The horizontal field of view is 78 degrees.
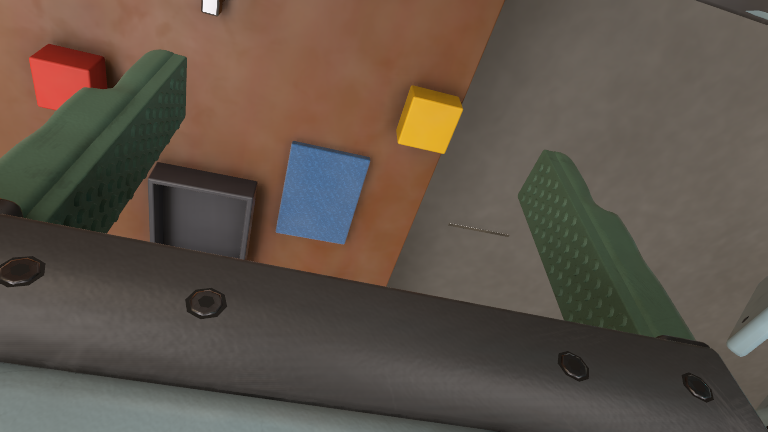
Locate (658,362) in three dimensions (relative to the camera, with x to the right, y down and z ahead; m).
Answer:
(0.042, 0.022, 0.073)

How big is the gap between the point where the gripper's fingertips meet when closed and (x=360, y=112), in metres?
0.314

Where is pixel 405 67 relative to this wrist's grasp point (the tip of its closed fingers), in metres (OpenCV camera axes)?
(0.024, -0.107, 0.279)

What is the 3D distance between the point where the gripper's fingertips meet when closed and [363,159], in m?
0.332

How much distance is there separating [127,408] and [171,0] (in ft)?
1.367

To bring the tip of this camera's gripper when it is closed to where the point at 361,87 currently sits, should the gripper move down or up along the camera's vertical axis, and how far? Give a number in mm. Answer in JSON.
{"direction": "up", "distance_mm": 92}

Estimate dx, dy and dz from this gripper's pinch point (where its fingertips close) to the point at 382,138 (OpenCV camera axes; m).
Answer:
(0.003, -0.051, 0.324)

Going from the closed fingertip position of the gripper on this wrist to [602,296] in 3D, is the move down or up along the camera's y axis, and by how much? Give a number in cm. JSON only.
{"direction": "down", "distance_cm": 4.5}

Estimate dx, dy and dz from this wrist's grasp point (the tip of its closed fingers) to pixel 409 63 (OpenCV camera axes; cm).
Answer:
(2.7, -11.0, 27.6)

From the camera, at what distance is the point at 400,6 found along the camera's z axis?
39.5cm

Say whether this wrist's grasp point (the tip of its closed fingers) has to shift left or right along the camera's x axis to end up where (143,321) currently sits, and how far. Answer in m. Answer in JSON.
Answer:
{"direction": "left", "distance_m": 0.023}

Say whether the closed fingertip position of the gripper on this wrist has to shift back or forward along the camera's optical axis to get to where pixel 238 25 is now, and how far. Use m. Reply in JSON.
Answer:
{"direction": "forward", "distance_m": 0.249}

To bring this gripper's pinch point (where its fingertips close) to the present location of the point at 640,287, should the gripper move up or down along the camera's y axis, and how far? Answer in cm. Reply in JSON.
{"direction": "down", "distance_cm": 4.2}

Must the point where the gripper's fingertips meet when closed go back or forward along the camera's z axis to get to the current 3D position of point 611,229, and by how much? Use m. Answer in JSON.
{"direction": "back", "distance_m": 0.026}

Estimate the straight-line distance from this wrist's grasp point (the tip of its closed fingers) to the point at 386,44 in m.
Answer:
0.292

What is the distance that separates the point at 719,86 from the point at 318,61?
132.3 cm

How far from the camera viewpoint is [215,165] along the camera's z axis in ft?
1.597

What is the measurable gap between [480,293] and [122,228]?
145.3cm

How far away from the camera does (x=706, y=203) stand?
156.2 centimetres

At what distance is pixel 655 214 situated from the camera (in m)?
1.583
